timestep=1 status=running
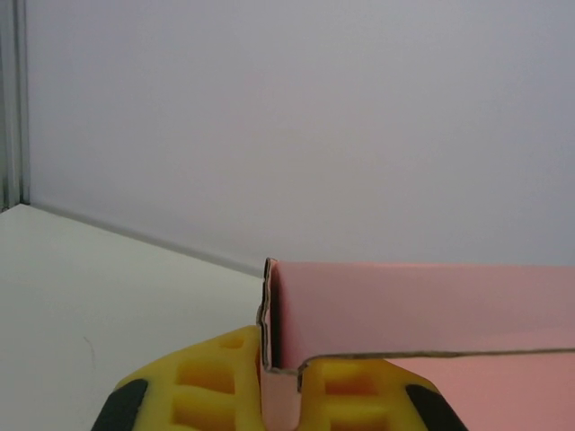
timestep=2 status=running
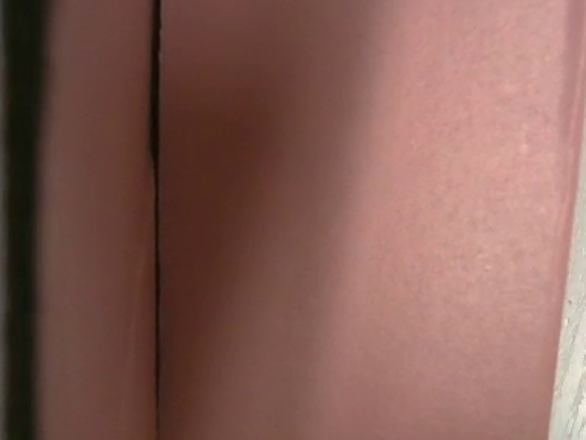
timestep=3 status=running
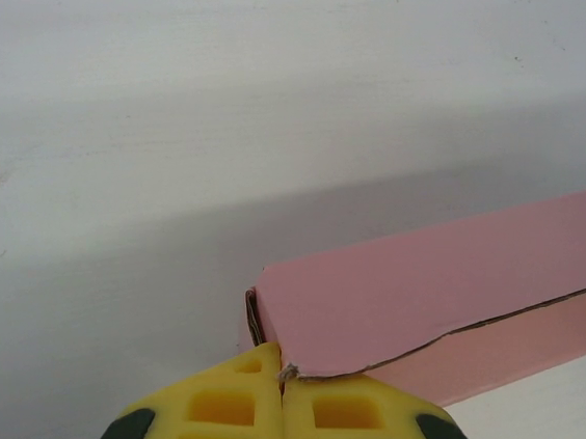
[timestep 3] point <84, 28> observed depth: 9.8 in
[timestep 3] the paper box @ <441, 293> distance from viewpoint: 4.0 in
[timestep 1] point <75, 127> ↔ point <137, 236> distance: 7.5 in
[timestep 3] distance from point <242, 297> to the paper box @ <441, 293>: 4.5 in
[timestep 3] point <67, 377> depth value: 6.8 in
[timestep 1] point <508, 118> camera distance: 18.3 in
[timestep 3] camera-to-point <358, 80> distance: 10.3 in
